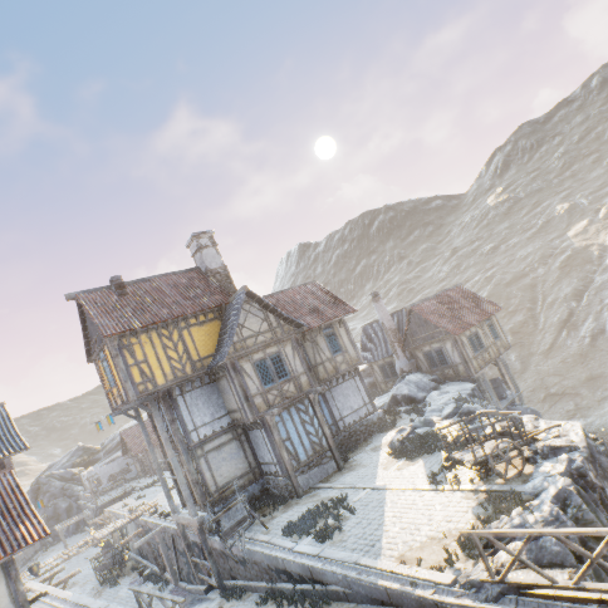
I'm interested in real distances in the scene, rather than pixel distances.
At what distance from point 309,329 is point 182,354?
279 inches

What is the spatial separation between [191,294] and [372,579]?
50.9 ft

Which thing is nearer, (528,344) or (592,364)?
(592,364)

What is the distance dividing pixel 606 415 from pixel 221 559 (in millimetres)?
34403

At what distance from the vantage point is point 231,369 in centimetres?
1844

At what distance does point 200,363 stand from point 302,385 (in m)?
5.18

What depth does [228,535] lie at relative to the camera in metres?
15.5

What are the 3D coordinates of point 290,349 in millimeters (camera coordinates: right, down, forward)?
(-736, 2407, 20467)

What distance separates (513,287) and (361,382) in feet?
161

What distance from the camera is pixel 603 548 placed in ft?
22.0

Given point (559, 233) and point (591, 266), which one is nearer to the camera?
point (591, 266)

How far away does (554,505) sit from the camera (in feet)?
33.1

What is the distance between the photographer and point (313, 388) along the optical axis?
19623 mm

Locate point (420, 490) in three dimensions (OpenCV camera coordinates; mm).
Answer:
(3960, 6472, 13882)

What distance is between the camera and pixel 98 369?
1985 cm

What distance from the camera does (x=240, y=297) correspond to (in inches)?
766

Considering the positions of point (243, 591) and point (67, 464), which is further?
point (67, 464)

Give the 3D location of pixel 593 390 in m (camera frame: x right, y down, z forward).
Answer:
(27.19, 8.27, 39.30)

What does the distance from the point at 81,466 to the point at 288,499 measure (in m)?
53.2

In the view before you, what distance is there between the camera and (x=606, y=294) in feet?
159

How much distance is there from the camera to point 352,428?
74.5 ft

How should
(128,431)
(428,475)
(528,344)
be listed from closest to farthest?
(428,475) < (128,431) < (528,344)

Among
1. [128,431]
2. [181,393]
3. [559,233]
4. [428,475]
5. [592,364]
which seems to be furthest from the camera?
[559,233]
